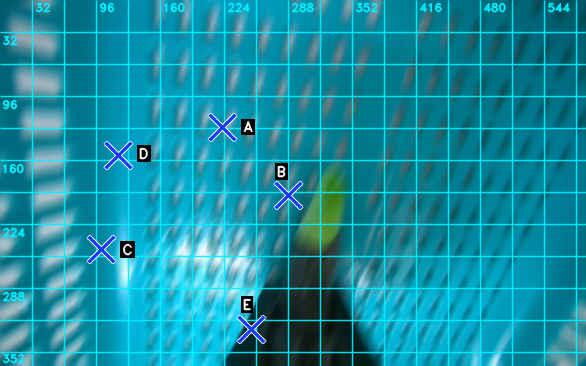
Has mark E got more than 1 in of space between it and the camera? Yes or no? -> Yes
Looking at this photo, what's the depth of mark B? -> 3.4 in
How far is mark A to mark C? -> 2.7 in
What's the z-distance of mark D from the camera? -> 3.1 in
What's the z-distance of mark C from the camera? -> 3.3 in
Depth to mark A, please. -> 3.1 in
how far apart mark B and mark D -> 2.6 in
